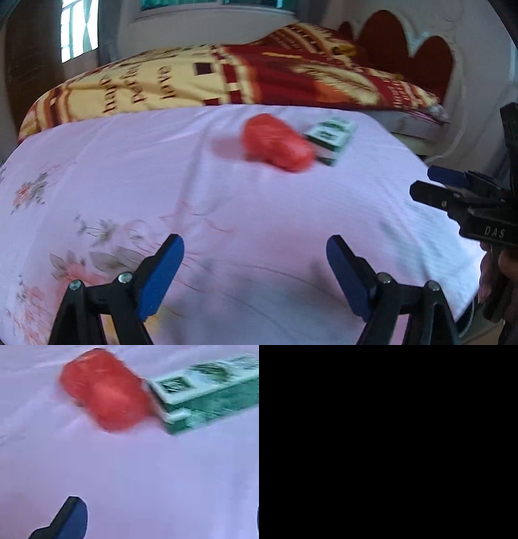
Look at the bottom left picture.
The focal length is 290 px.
width of the crumpled red plastic bag at (110, 391)? 0.060 metres.
In terms of depth, which comes first from the camera: the crumpled red plastic bag at (110, 391) or the pink flowered sheet at (215, 477)? The pink flowered sheet.
Using depth, how far is the crumpled red plastic bag at (110, 391) from the pink flowered sheet at (215, 477)? 0.128 metres.
